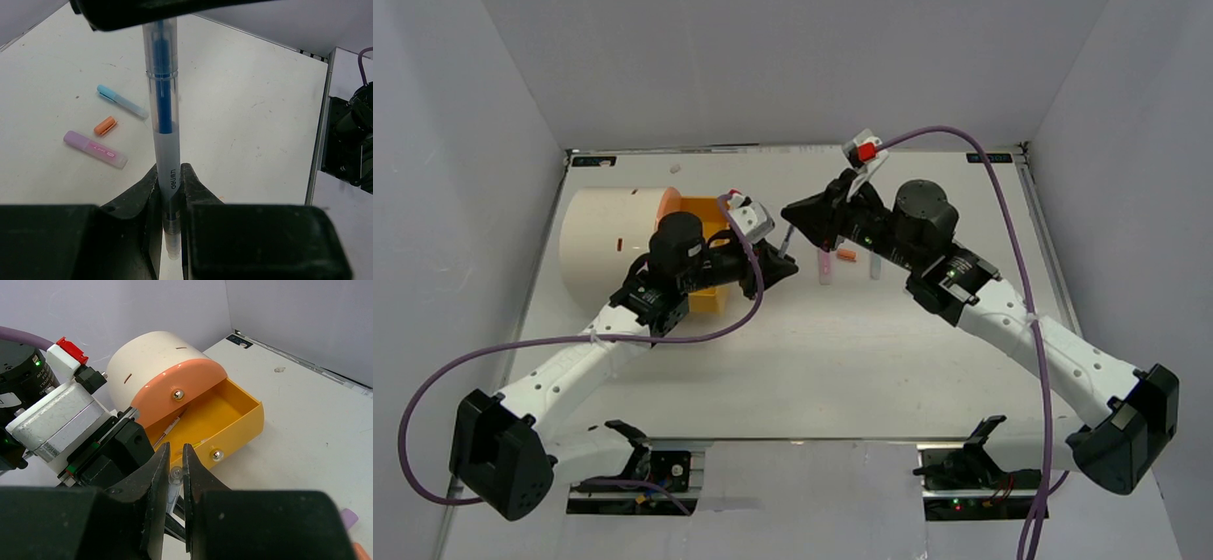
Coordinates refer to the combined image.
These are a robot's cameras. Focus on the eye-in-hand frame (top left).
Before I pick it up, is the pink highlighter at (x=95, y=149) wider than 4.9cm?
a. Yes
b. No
b
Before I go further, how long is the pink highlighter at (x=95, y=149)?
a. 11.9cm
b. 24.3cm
a
